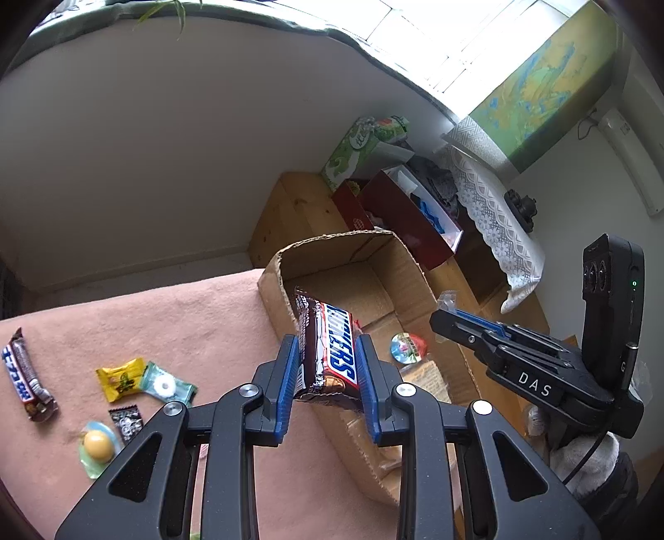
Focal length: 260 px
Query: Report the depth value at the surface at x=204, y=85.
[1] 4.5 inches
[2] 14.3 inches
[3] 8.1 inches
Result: 2
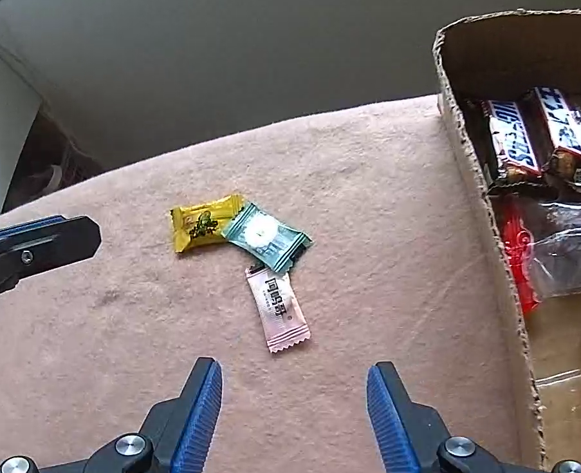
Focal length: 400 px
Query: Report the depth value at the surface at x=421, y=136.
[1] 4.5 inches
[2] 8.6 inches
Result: 2
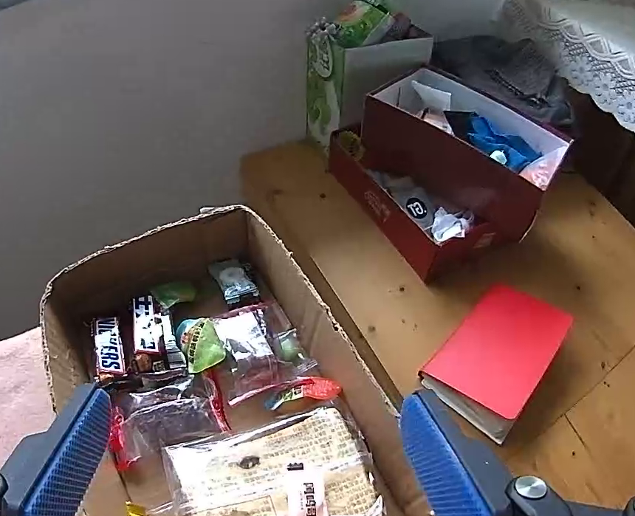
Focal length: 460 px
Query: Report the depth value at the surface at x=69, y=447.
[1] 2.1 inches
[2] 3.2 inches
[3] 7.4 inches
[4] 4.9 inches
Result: 2
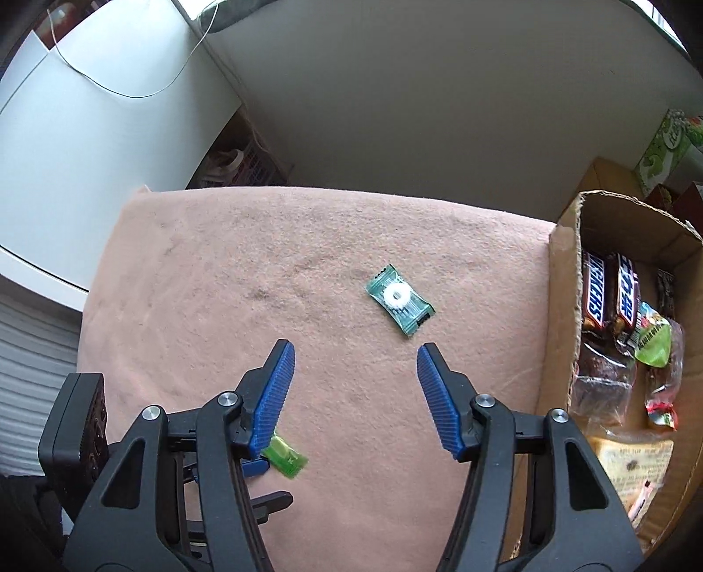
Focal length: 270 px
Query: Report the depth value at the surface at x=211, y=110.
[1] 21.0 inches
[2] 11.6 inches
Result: 1
